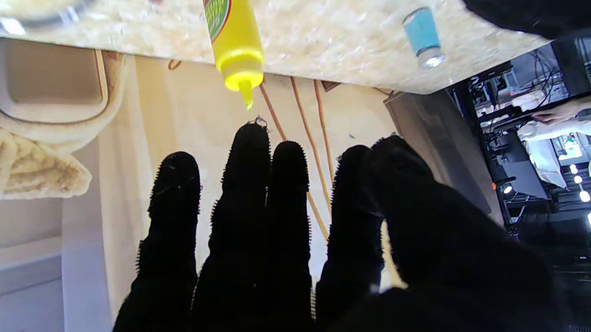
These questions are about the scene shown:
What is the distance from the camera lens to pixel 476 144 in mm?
1030

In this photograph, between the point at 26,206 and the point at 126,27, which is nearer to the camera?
the point at 26,206

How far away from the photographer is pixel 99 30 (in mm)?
309

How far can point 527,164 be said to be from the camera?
109.4cm

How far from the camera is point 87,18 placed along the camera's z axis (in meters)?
0.287

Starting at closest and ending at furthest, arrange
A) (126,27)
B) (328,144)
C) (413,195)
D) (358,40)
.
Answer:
(413,195) → (126,27) → (358,40) → (328,144)

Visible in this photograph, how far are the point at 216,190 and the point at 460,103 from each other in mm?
1191

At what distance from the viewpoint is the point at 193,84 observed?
1.289 ft

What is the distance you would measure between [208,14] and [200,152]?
0.181 meters

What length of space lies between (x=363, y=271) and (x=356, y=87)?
658mm

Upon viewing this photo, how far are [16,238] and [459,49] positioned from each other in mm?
828

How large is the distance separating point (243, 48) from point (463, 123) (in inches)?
43.88

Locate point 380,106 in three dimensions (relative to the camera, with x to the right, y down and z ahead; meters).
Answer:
(0.274, -0.165, 0.719)

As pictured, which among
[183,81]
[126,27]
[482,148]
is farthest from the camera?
[482,148]

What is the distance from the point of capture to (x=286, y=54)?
458mm

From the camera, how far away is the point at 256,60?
22.3 cm

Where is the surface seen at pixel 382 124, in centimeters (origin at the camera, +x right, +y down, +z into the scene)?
(27.1, -11.1, 69.8)

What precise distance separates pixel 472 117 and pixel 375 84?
71.3 centimetres

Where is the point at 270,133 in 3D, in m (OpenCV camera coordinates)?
(-0.026, -0.059, 0.482)

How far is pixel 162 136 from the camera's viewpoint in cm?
33.3

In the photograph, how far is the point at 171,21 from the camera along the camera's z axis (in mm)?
321

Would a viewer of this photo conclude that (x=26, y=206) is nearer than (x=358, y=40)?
Yes

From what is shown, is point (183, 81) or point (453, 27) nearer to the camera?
point (183, 81)
